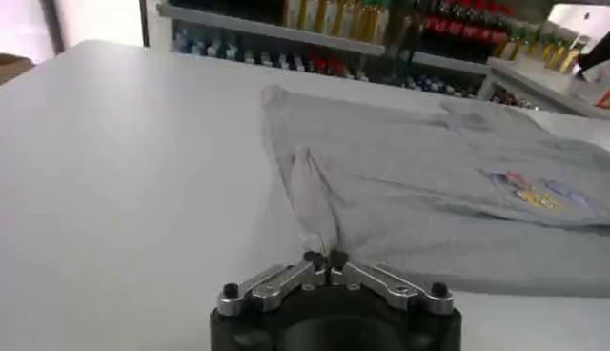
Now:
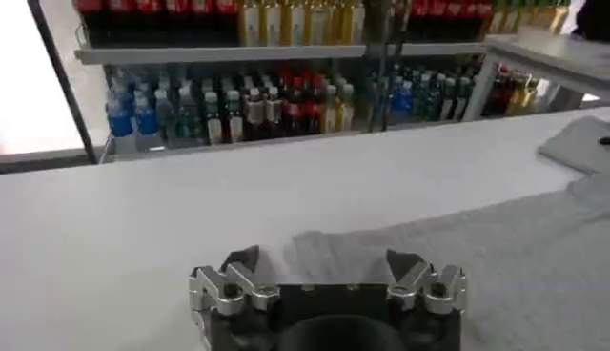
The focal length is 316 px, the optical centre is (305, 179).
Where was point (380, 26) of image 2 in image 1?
[399, 32]
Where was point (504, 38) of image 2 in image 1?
[502, 61]
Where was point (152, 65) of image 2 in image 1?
[210, 28]
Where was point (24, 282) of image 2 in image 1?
[132, 75]
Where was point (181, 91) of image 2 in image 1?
[228, 52]
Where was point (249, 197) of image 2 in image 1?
[246, 79]
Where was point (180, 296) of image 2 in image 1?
[199, 95]
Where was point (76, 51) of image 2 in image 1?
[158, 5]
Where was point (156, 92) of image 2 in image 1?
[209, 48]
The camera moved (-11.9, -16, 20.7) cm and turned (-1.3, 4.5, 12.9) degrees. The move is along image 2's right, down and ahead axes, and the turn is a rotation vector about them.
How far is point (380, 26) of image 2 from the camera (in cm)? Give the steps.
In image 1: (399, 32)
Lens distortion: small
Without the rotation = (399, 32) rotated by (1.3, -4.5, -12.9) degrees = (338, 11)
Disparity in x = 338 - 380 = -42 px
Pixels from centre = 338 - 305 = 33 px
Depth = (focal length * move right - pixels from centre * move ahead) / disparity = (316 * (-11.9) - 33 * 20.7) / (-42) = (-3760.4 - 683.1) / (-42) = -4443.5 / (-42) = 105.8 cm
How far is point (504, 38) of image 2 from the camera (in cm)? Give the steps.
In image 1: (502, 61)
Lens distortion: small
Without the rotation = (502, 61) rotated by (1.3, -4.5, -12.9) degrees = (441, 21)
Disparity in x = 441 - 504 = -63 px
Pixels from centre = 441 - 305 = 136 px
Depth = (focal length * move right - pixels from centre * move ahead) / disparity = (316 * (-11.9) - 136 * 20.7) / (-63) = (-3760.4 - 2815.2) / (-63) = -6575.6 / (-63) = 104.4 cm
